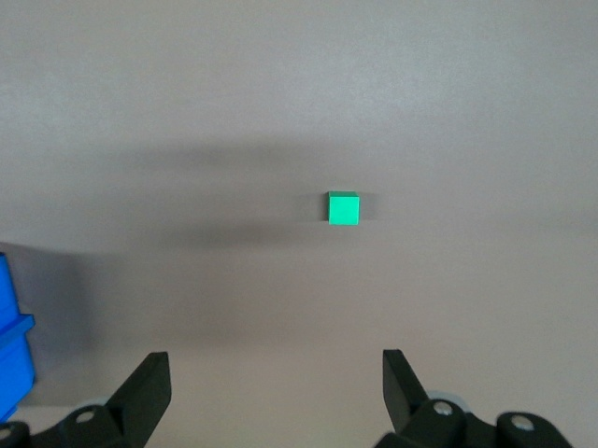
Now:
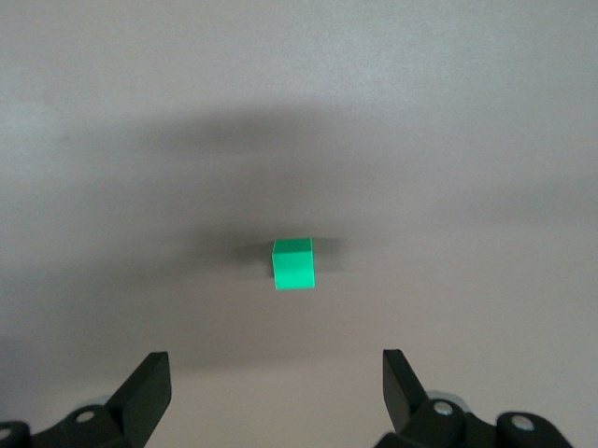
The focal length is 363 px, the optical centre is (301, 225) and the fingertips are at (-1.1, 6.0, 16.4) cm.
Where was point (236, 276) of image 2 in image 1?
[296, 217]
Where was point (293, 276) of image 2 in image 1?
[343, 214]
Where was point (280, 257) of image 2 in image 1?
[335, 199]
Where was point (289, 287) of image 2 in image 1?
[339, 222]
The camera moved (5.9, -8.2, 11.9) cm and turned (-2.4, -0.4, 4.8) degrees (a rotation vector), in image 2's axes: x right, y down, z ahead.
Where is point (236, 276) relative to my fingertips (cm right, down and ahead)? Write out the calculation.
In image 1: (296, 217)
Lens distortion: small
Corrected for the turn = (296, 217) rotated by (2.4, 0.4, -4.8) degrees = (297, 202)
Shift in y = 202 − 276 = -74 px
Pixels from centre = 202 − 225 = -23 px
Depth = (focal length × move down − pixels from centre × move ahead) / shift = (363 × (-8.2) − (-23) × 11.9) / (-74) = (-2976.6 − (-273.7)) / (-74) = -2702.9 / (-74) = 36.5 cm
Right of the camera = (x − centre x) × depth / focal length = (236 − 301) × 36.5 / 363 = -6.5 cm
Down from the camera = (y − centre y) × depth / focal length = (276 − 225) × 36.5 / 363 = 5.1 cm
From the fingertips = (right, down, depth) − fingertips = (-6.5, 5.1, 36.5) − (-1.1, 6.0, 16.4) = (-5.4, -0.9, 20.1) cm
Would closing now pinch that exact spot? no
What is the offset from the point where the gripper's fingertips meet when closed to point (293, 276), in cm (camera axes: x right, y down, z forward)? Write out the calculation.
In image 1: (343, 214)
Lens distortion: small
Corrected for the turn = (343, 214) rotated by (2.4, 0.4, -4.8) degrees = (344, 195)
Shift in y = 195 − 276 = -81 px
Pixels from centre = 195 − 225 = -30 px
Depth = (focal length × move down − pixels from centre × move ahead) / shift = (363 × (-8.2) − (-30) × 11.9) / (-81) = (-2976.6 − (-357)) / (-81) = -2619.6 / (-81) = 32.3 cm
Right of the camera = (x − centre x) × depth / focal length = (293 − 301) × 32.3 / 363 = -0.7 cm
Down from the camera = (y − centre y) × depth / focal length = (276 − 225) × 32.3 / 363 = 4.5 cm
From the fingertips = (right, down, depth) − fingertips = (-0.7, 4.5, 32.3) − (-1.1, 6.0, 16.4) = (0.4, -1.5, 15.9) cm
Would closing now pinch that exact spot? no
